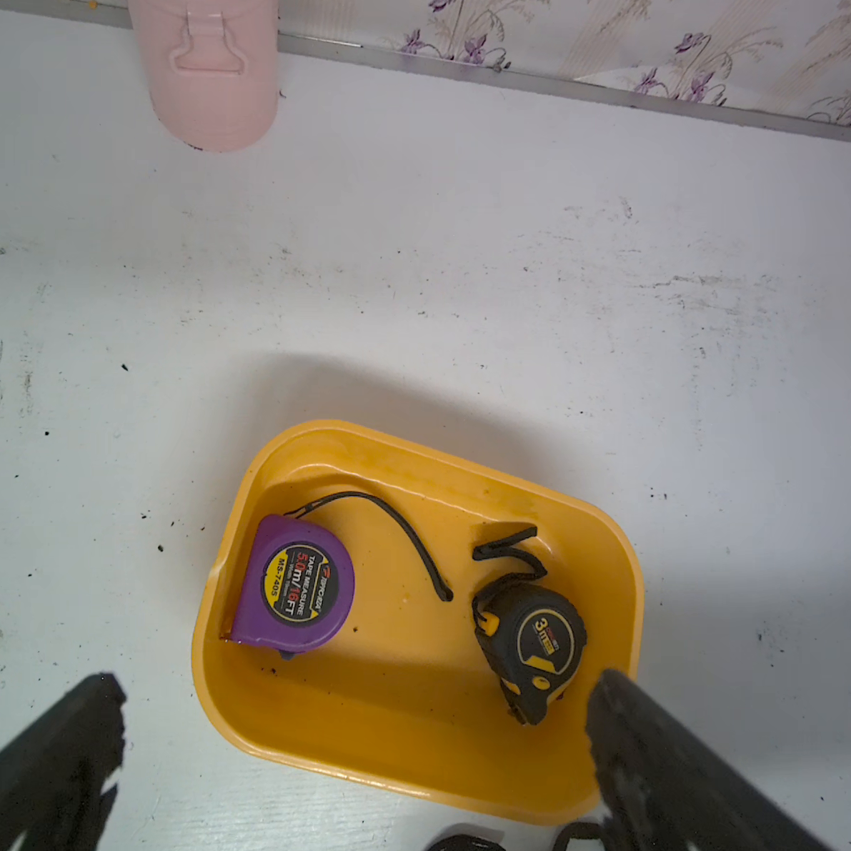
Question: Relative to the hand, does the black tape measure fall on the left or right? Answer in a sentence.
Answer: It's right for the black tape measure.

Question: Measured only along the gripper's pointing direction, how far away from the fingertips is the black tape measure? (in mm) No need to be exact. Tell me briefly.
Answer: About 149 mm.

